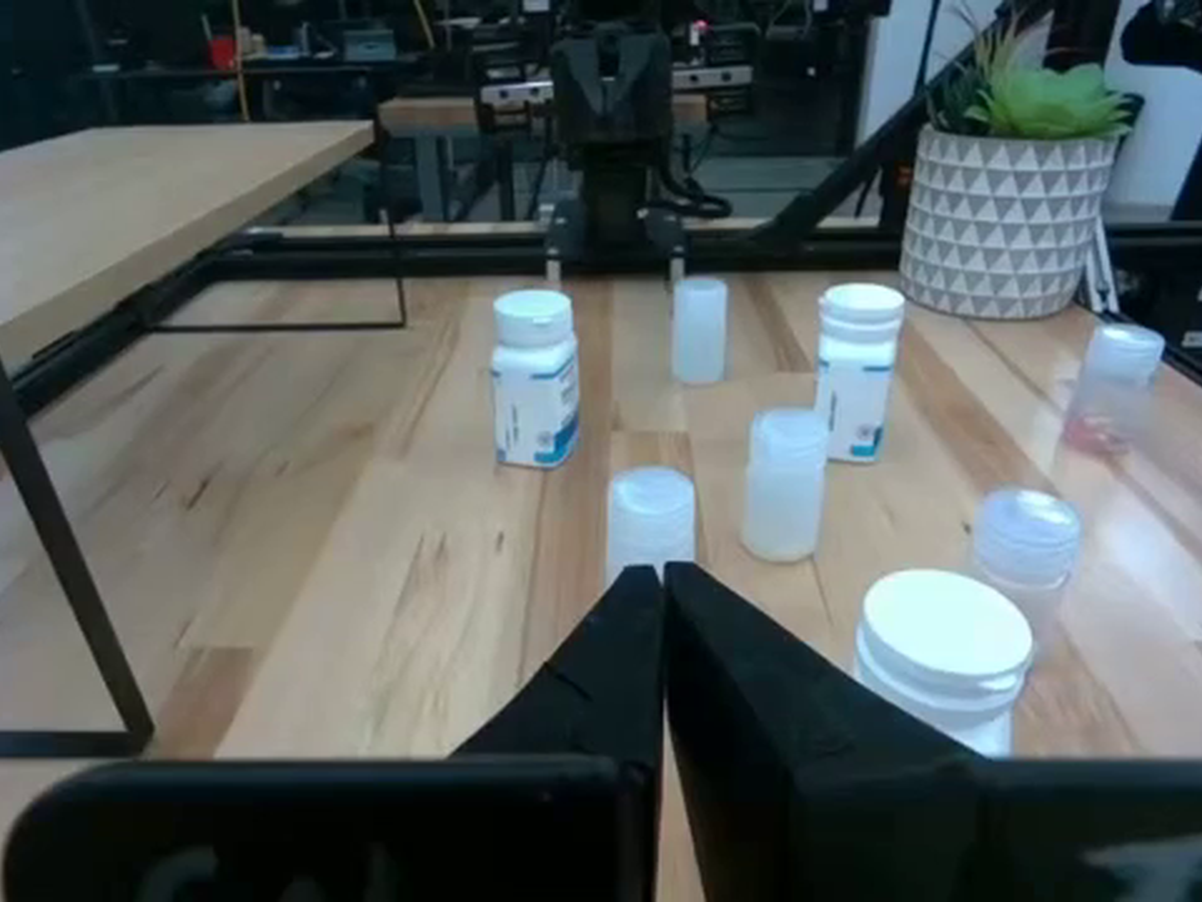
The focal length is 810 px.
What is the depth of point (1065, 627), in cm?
31.4
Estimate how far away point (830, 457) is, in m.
0.42
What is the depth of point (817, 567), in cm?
35.0
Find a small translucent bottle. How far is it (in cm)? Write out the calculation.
Position in the image: (1110, 409)
Endpoints: (1097, 451), (1135, 327)
Size in pixels = sqrt((1135 - 1097)^2 + (451 - 327)^2) = 130 px
Physical size ≈ 6.6 cm
Distance = focal length * physical size / size in pixels = 810 * 6.6 / 130 = 41.1 cm
